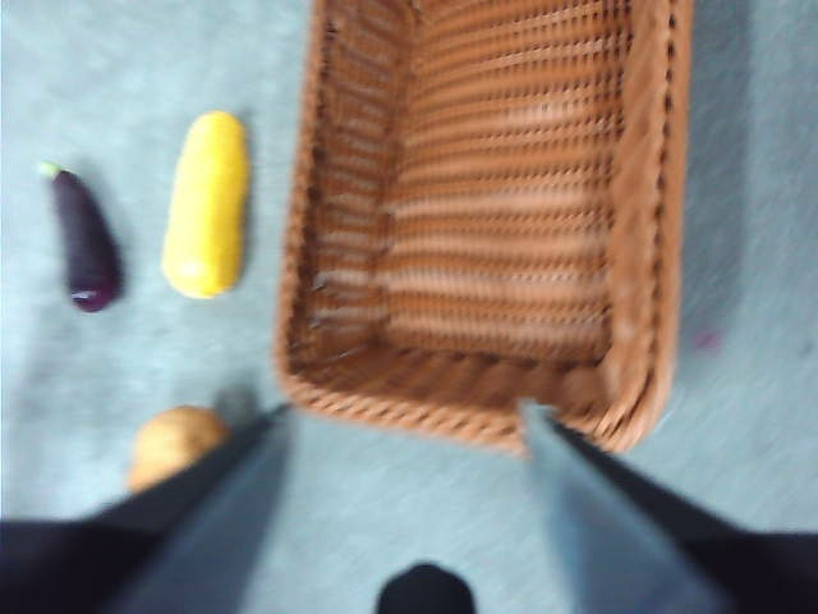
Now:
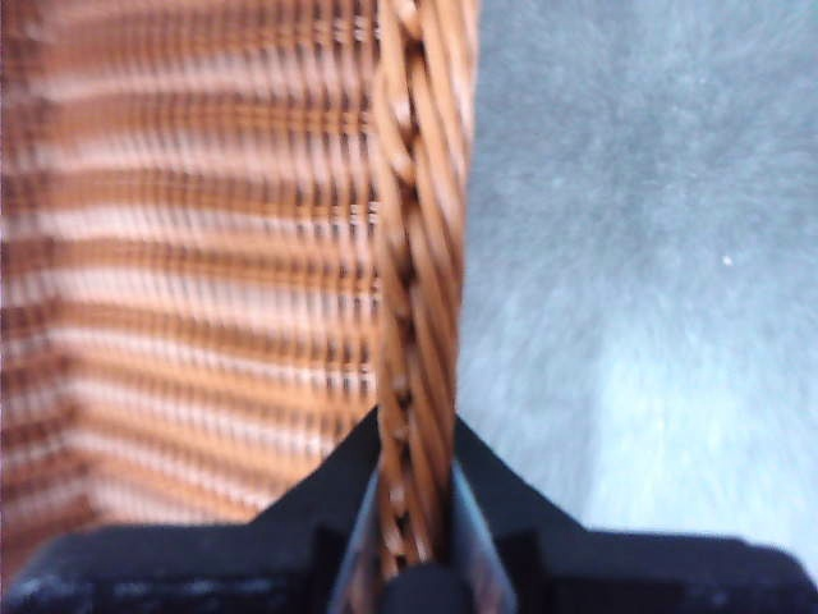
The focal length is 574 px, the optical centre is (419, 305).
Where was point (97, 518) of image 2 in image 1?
[392, 319]
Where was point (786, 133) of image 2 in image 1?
out of view
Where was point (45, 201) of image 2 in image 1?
[394, 132]
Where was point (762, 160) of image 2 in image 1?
out of view
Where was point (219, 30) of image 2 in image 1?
[513, 25]
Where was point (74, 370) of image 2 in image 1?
[393, 226]
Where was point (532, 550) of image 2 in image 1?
on the gripper
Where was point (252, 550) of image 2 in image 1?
on the gripper
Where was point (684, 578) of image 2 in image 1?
on the gripper
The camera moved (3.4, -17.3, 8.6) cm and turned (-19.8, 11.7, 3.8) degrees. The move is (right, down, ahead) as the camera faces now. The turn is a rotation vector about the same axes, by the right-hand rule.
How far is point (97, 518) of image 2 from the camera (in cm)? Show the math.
Same point in image 1: (392, 319)
Lens distortion: small
With the camera's turn undone = (392, 319) rotated by (19.8, -11.7, -3.8) degrees = (260, 117)
Disparity in y = 117 - 518 = -401 px
Pixels from centre = 117 - 305 = -188 px
Depth = (focal length * move down - pixels from centre * move ahead) / disparity = (574 * (-17.3) - (-188) * 8.6) / (-401) = (-9930.2 - (-1616.8)) / (-401) = -8313.4 / (-401) = 20.7 cm
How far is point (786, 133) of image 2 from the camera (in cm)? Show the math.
Same point in image 1: out of view, so can't triangulate
Estimated depth ≈ 13.5 cm
